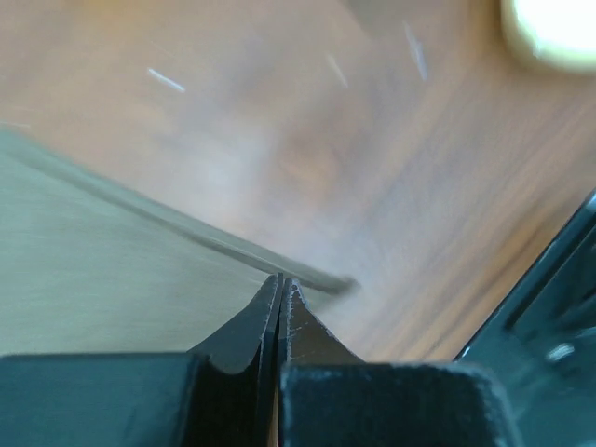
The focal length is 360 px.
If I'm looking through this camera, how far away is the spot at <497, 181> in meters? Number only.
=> 0.281
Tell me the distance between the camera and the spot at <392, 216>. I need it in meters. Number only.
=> 0.269
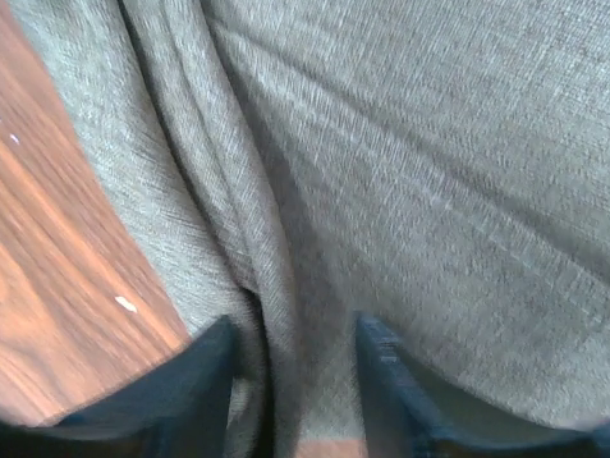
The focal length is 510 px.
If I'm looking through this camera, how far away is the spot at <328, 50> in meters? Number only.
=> 0.141
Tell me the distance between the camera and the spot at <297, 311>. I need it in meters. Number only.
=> 0.149
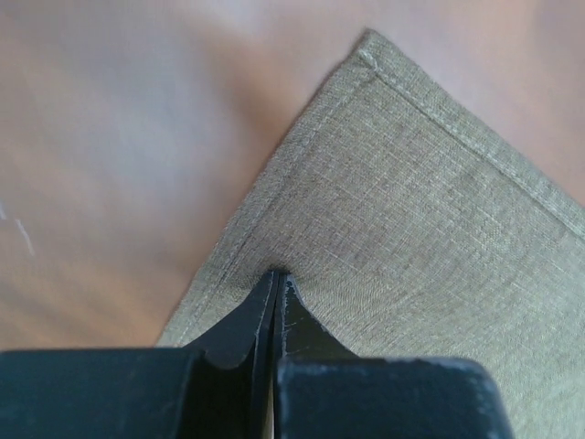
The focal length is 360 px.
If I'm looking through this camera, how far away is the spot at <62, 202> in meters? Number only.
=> 0.134
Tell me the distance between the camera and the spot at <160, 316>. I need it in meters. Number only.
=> 0.158
